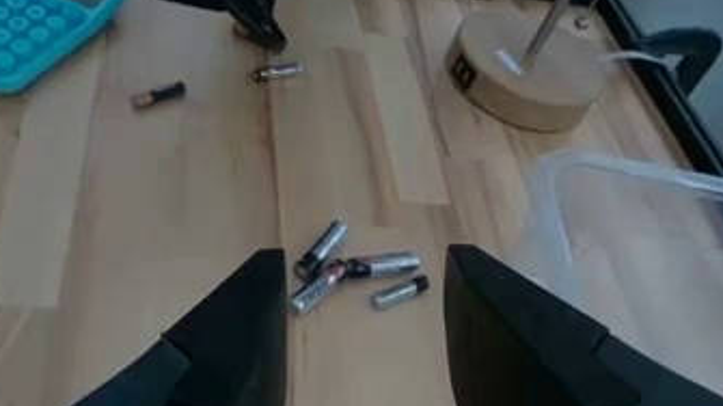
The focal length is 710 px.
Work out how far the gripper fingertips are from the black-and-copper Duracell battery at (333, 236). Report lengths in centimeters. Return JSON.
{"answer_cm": 37.2}

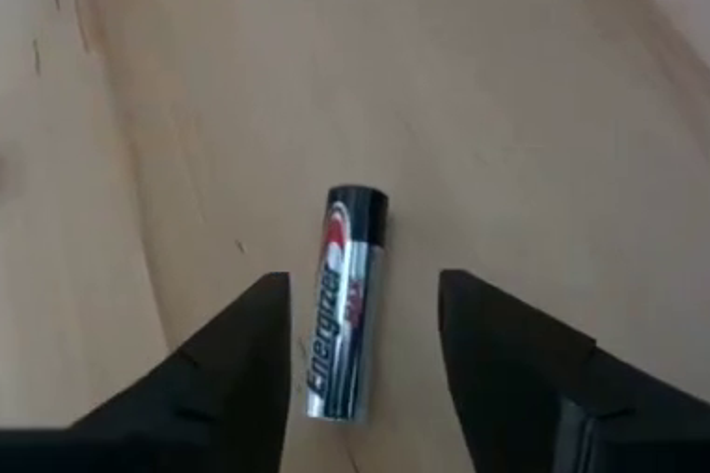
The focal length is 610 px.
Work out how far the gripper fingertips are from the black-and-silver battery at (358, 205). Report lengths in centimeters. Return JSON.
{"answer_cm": 2.9}

